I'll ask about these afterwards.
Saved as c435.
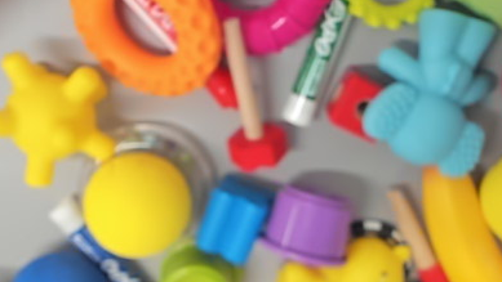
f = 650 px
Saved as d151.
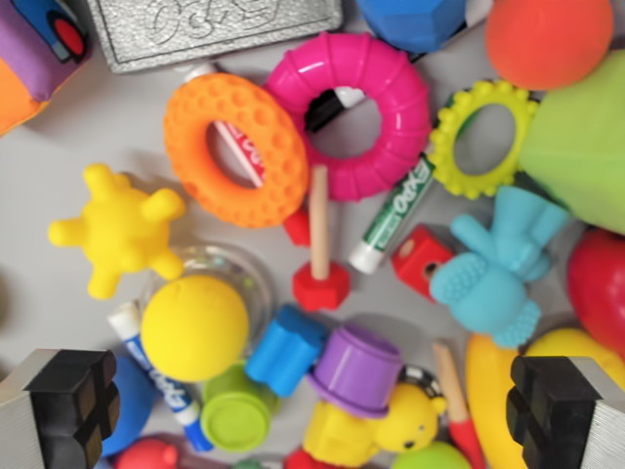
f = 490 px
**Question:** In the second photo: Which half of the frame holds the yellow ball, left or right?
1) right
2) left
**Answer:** 2

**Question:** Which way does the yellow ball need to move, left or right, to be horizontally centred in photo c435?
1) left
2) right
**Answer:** 2

